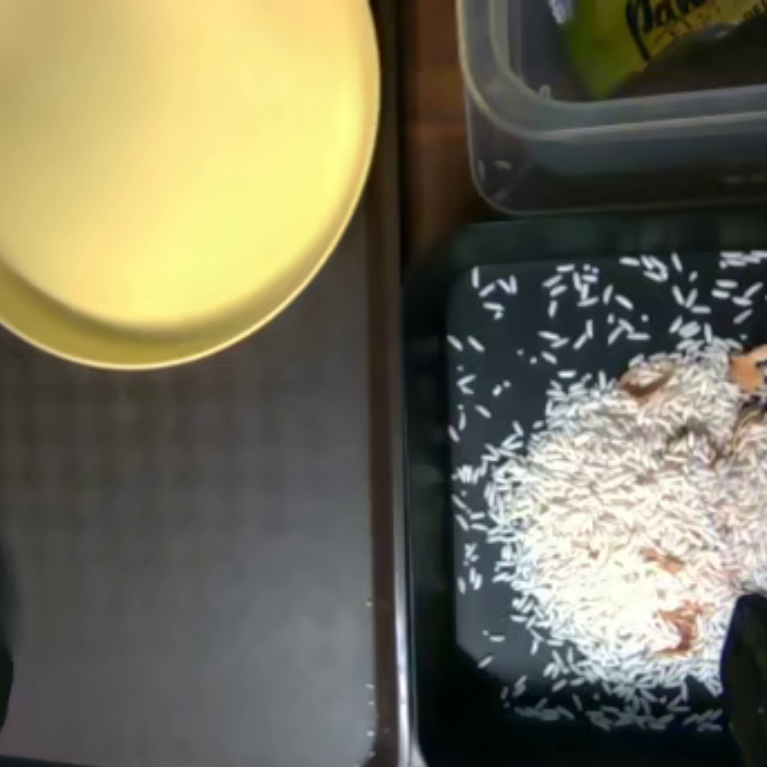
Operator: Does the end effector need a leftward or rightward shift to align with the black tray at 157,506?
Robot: Left
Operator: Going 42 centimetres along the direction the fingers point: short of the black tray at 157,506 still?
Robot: No
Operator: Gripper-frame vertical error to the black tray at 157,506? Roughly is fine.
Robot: Down 9 centimetres
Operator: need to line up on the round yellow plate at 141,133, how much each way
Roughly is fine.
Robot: Left 8 centimetres and up 5 centimetres
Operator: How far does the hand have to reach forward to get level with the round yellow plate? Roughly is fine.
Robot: Approximately 22 centimetres
